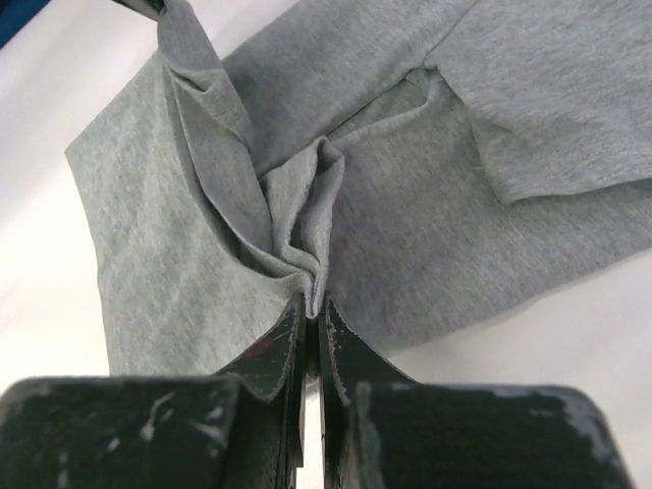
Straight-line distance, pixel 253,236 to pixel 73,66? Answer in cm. 24.9 cm
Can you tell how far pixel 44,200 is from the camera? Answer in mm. 294 mm
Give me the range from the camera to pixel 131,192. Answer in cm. 25.3 cm
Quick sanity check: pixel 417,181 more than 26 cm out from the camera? nope
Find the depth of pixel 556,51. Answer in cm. 19.5 cm
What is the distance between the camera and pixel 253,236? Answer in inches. 7.4 in
